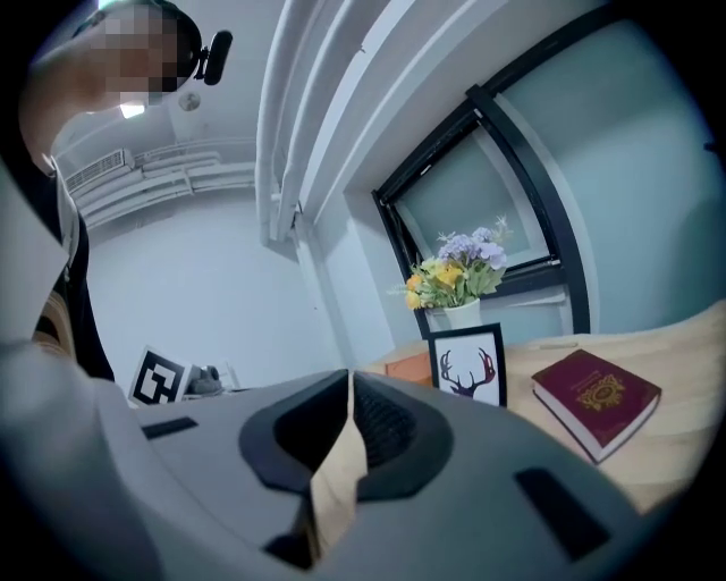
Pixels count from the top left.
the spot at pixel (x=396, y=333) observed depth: 107.6 cm.
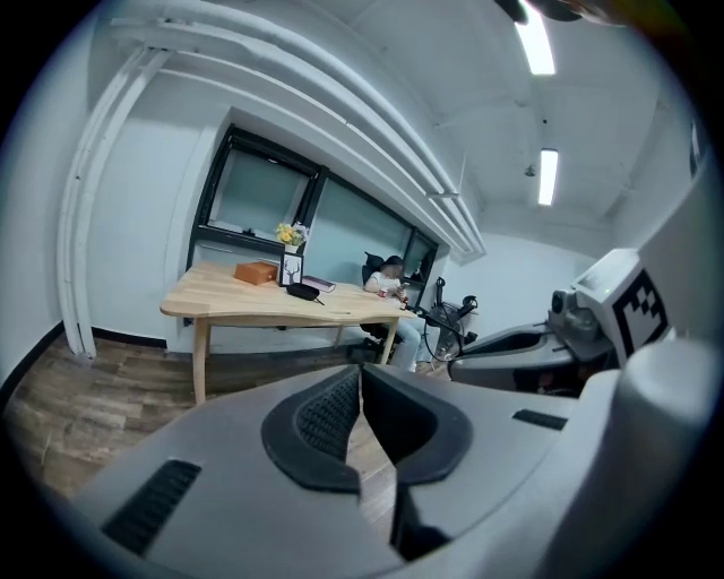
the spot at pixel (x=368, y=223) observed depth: 212.7 cm.
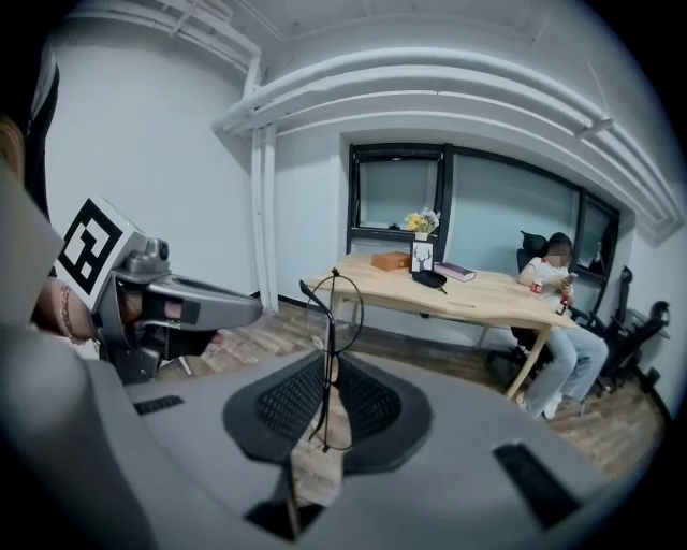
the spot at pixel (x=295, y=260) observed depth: 169.6 cm.
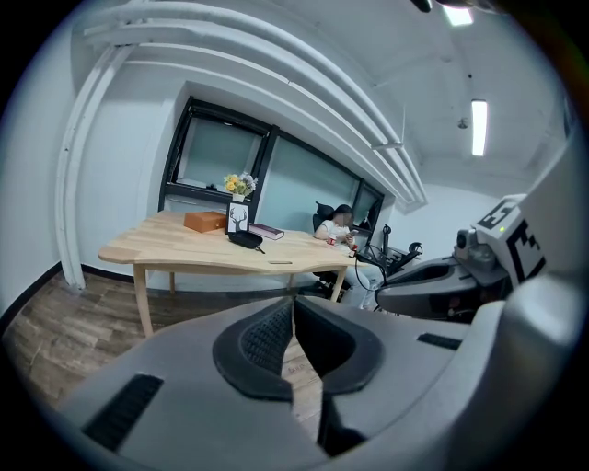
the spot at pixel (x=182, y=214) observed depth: 87.3 cm.
